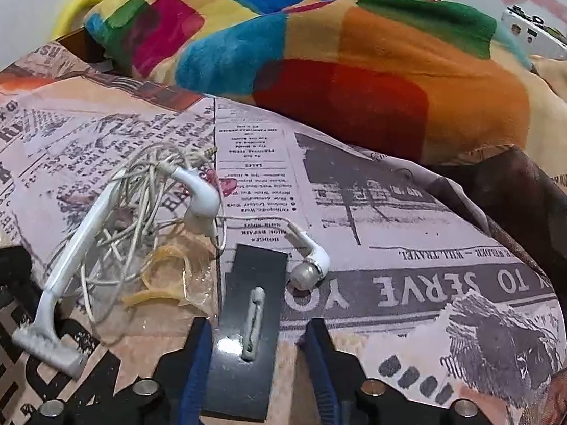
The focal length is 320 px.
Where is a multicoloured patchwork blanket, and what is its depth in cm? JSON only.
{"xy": [315, 41], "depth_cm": 24.3}
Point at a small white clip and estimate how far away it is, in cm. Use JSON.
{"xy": [251, 322], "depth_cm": 12.7}
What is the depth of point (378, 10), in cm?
22.2
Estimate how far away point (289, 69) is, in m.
0.265
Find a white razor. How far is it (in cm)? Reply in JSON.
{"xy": [70, 271], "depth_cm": 12.3}
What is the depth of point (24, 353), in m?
0.117
